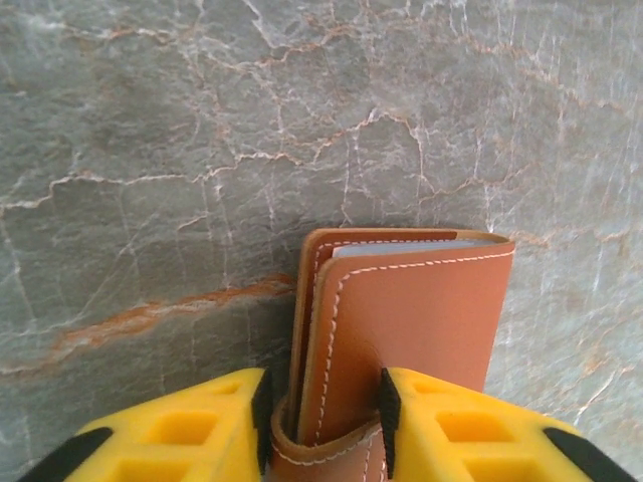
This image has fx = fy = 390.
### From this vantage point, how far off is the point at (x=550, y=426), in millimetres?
64

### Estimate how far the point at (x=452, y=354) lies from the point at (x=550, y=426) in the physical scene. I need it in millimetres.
42

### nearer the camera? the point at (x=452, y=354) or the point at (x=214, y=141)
point at (x=214, y=141)

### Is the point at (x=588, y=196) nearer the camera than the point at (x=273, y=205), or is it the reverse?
point at (x=273, y=205)

